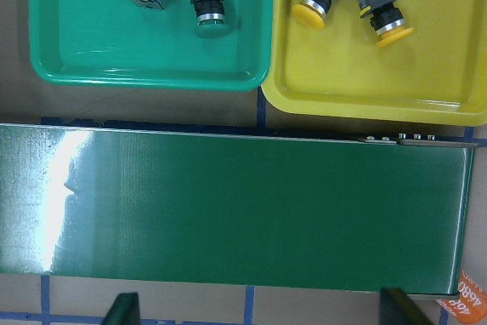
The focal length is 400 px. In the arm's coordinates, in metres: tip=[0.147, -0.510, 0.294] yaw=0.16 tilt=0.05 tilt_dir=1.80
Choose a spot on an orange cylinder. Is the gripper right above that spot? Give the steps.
Orange cylinder: at (472, 305)
Where the gripper would land: (241, 201)
Offset right in the picture ≈ 0.263 m
Offset up in the picture ≈ -0.136 m
Picture right, in the arm's axes = (cos(yaw), sin(yaw)) = (cos(0.16), sin(0.16)) = (0.987, 0.159)
Picture up, in the arm's axes = (-sin(yaw), cos(yaw)) = (-0.159, 0.987)
Move = offset right · picture right + offset up · picture up = 0.263 · (0.987, 0.159) + (-0.136) · (-0.159, 0.987) = (0.281, -0.092) m
New position = tip + move = (0.147, -0.510) + (0.281, -0.092) = (0.428, -0.602) m
Length of the move = √(0.281² + (-0.092)²) = 0.296 m
Lined up (within 0.02 m)? 0.296 ≥ 0.02, so no
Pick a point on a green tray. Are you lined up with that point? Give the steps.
Green tray: at (91, 37)
Where the gripper would land: (241, 201)
Offset right in the picture ≈ -0.157 m
Offset up in the picture ≈ 0.171 m
Picture right, in the arm's axes = (cos(yaw), sin(yaw)) = (cos(0.16), sin(0.16)) = (0.987, 0.159)
Picture up, in the arm's axes = (-sin(yaw), cos(yaw)) = (-0.159, 0.987)
Move = offset right · picture right + offset up · picture up = -0.157 · (0.987, 0.159) + 0.171 · (-0.159, 0.987) = (-0.182, 0.144) m
New position = tip + move = (0.147, -0.510) + (-0.182, 0.144) = (-0.035, -0.366) m
Length of the move = √((-0.182)² + 0.144²) = 0.232 m
Lined up (within 0.02 m)? 0.232 ≥ 0.02, so no
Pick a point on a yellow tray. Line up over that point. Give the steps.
Yellow tray: at (436, 76)
Where the gripper would land: (241, 201)
Offset right in the picture ≈ 0.219 m
Offset up in the picture ≈ 0.124 m
Picture right, in the arm's axes = (cos(yaw), sin(yaw)) = (cos(0.16), sin(0.16)) = (0.987, 0.159)
Picture up, in the arm's axes = (-sin(yaw), cos(yaw)) = (-0.159, 0.987)
Move = offset right · picture right + offset up · picture up = 0.219 · (0.987, 0.159) + 0.124 · (-0.159, 0.987) = (0.196, 0.157) m
New position = tip + move = (0.147, -0.510) + (0.196, 0.157) = (0.343, -0.353) m
Length of the move = √(0.196² + 0.157²) = 0.251 m
Lined up before the move (within 0.02 m)? 0.251 ≥ 0.02, so no
